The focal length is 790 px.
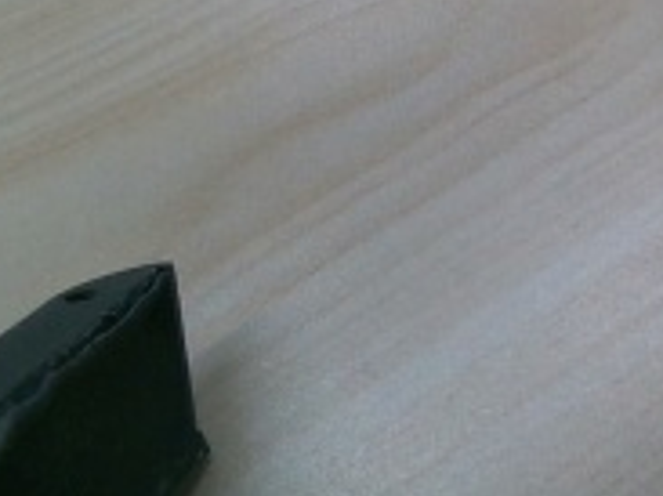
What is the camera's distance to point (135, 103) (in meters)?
0.132

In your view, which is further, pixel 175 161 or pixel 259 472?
pixel 175 161

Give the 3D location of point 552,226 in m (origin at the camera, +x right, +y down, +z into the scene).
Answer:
(0.032, -0.003, 0.110)

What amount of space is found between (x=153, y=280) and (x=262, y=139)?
0.148 ft

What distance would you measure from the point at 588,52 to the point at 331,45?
4.2 centimetres

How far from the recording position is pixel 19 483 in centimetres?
6.6

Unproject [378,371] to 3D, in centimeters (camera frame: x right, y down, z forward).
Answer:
(0.7, 1.6, 10.6)

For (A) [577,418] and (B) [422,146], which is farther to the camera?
(B) [422,146]

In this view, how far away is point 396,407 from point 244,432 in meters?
0.020

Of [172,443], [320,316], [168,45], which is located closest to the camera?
[172,443]

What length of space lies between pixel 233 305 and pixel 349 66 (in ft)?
0.142

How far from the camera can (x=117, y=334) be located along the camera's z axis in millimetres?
78

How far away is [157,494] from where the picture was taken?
0.278 feet

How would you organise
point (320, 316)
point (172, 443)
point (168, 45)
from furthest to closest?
1. point (168, 45)
2. point (320, 316)
3. point (172, 443)

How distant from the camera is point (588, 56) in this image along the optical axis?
12.2 cm

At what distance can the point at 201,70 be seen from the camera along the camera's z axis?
13.3cm

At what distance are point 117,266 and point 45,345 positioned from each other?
0.145 ft

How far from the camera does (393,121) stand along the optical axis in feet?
0.402

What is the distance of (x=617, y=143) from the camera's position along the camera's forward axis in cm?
11.4

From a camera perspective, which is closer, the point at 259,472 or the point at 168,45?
the point at 259,472

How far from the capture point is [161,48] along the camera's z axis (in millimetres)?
136

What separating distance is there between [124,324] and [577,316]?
2.27 inches

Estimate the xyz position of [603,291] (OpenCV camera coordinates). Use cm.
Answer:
(3.7, 0.6, 10.4)
